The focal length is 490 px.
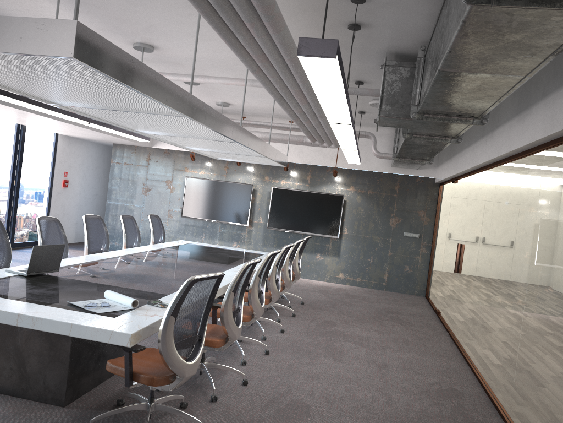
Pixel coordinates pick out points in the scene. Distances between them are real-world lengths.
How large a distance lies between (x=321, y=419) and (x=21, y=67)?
3.31m

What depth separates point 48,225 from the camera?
5.65 m

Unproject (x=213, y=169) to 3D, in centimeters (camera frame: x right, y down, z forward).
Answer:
(-157, -96, 1126)

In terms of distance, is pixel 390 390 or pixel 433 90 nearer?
pixel 433 90

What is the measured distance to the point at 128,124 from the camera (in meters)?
5.36

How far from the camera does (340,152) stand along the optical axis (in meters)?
10.7

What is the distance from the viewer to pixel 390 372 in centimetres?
524

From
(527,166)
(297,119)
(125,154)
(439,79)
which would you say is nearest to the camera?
(439,79)

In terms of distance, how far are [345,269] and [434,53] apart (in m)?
7.40

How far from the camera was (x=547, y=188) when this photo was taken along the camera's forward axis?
13.2ft

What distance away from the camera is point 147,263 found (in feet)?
19.1

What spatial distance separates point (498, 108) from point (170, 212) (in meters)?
7.90

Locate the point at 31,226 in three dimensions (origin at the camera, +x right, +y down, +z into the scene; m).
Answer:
(-5.41, 0.31, 10.54)

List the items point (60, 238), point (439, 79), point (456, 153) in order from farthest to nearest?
1. point (456, 153)
2. point (60, 238)
3. point (439, 79)

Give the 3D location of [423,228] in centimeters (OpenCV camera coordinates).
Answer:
(304, 36, 1042)

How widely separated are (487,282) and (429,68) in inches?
108

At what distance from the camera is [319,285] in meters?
10.3

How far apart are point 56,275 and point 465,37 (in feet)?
12.9

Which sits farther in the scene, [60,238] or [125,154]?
[125,154]

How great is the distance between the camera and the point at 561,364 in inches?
131

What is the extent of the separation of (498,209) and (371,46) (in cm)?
229

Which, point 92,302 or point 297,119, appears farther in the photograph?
point 297,119

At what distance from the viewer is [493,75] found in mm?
3213
